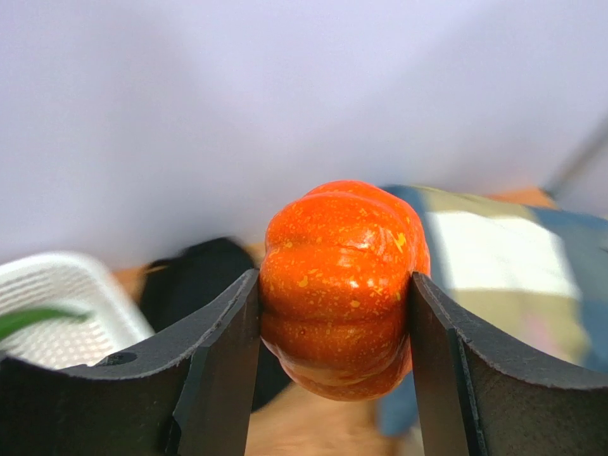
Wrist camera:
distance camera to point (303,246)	0.132 m
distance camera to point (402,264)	0.132 m
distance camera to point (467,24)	0.507 m
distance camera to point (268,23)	0.421 m
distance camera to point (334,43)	0.466 m
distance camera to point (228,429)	0.099 m
